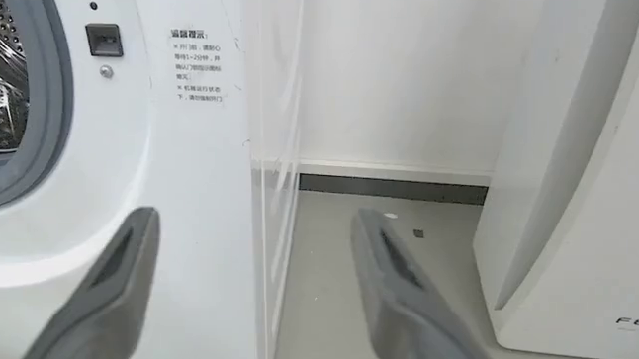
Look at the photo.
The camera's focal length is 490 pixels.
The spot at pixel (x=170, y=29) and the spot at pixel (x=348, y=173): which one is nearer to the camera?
the spot at pixel (x=170, y=29)
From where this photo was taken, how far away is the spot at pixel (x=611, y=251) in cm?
56.0 cm
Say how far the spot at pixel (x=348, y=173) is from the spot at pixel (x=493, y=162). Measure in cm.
25.2 cm
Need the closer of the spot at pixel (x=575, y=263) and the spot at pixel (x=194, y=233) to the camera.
the spot at pixel (x=194, y=233)
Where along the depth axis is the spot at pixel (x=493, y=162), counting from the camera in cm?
90.6 cm
